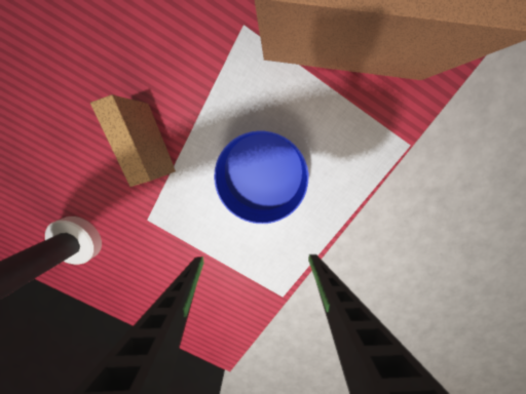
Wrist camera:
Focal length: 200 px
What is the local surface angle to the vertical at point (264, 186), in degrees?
90 deg
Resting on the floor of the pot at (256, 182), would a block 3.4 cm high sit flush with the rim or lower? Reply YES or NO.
YES
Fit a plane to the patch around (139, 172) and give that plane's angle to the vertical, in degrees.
89 deg
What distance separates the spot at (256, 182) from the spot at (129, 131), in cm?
18.4 cm
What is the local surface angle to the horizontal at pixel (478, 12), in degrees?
0 deg
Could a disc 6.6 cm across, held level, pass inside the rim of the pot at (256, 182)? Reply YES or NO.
YES
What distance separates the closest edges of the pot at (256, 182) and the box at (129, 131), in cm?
8.0 cm
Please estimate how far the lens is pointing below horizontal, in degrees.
73 deg
